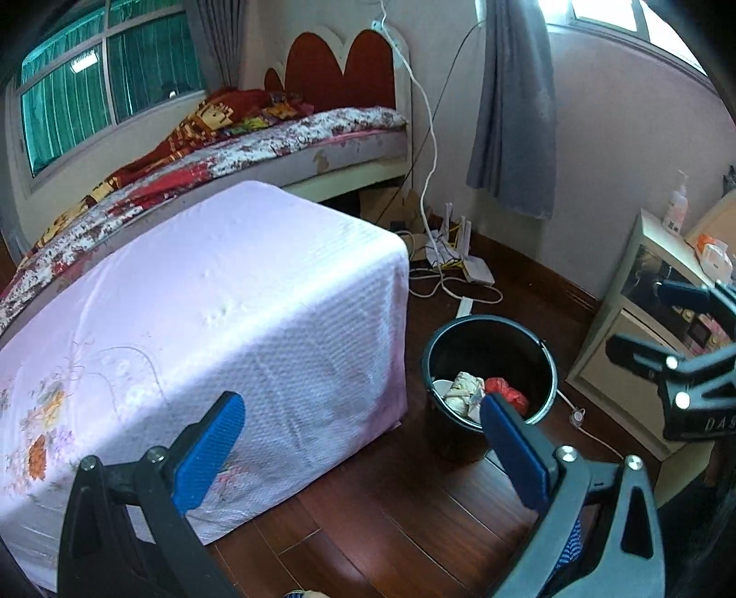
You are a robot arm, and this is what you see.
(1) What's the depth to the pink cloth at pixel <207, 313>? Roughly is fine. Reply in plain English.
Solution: Close to 0.28 m.
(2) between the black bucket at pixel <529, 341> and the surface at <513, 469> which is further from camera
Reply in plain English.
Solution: The more distant is the black bucket at pixel <529, 341>.
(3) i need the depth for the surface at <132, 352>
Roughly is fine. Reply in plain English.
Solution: Roughly 0.25 m.
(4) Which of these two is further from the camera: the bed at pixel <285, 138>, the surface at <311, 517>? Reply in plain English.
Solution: The bed at pixel <285, 138>.
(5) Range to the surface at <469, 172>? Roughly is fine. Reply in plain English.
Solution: 0.76 m, roughly.
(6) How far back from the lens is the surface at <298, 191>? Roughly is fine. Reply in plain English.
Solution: 0.85 m, roughly.
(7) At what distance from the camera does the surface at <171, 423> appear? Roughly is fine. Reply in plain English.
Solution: Approximately 0.23 m.
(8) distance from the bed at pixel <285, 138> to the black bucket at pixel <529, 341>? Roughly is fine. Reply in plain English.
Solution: 0.85 m or so.
